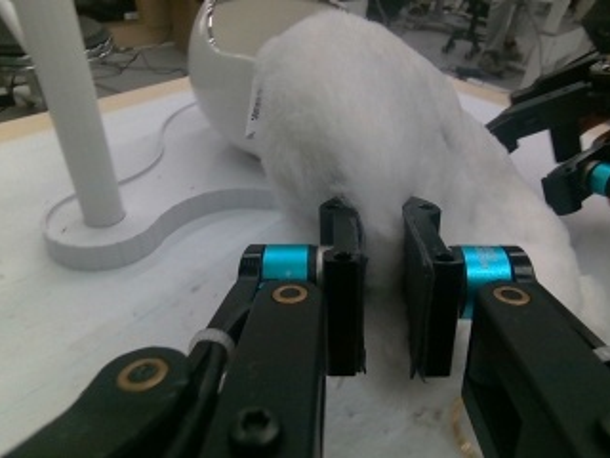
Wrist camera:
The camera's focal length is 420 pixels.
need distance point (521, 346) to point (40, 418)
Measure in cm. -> 17.3
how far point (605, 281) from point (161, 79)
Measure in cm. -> 230.8
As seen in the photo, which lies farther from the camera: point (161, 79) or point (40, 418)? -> point (161, 79)
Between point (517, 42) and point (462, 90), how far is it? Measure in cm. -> 298.2
